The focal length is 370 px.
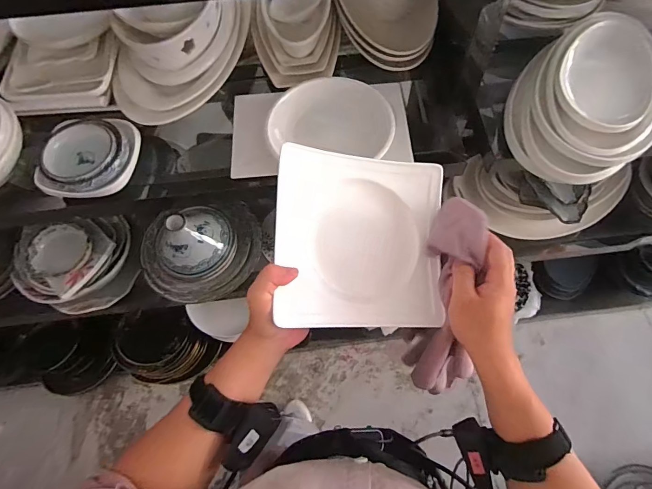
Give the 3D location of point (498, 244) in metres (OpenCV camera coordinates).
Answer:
(0.191, 0.000, 0.392)

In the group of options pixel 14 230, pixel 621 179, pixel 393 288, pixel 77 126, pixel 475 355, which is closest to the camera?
pixel 475 355

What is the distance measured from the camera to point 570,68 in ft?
2.165

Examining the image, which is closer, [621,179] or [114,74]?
[114,74]

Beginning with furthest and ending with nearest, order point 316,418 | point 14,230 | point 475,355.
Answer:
point 316,418 → point 14,230 → point 475,355

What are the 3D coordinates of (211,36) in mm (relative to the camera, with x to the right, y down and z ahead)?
(-234, -433, 790)

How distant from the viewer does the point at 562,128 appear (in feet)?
2.139

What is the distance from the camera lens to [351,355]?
1.538 m

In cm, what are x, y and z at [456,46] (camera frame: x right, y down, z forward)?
(27.2, -41.1, 74.7)

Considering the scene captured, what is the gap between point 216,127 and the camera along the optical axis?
130.5cm

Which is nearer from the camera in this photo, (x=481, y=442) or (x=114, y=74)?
(x=481, y=442)

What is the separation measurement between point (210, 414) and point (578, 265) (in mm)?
1446

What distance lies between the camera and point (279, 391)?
150.7 centimetres

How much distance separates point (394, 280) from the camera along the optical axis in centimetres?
44.6

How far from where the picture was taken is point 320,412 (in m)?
1.491

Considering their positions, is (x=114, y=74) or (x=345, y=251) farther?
(x=114, y=74)

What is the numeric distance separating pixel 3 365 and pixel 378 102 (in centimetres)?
178.1

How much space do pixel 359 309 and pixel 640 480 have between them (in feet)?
4.317

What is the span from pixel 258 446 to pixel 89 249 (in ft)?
2.663

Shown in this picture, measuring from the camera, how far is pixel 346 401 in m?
1.496

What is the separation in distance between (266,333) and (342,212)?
0.165m

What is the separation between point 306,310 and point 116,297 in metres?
0.867

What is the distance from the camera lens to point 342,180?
445 millimetres
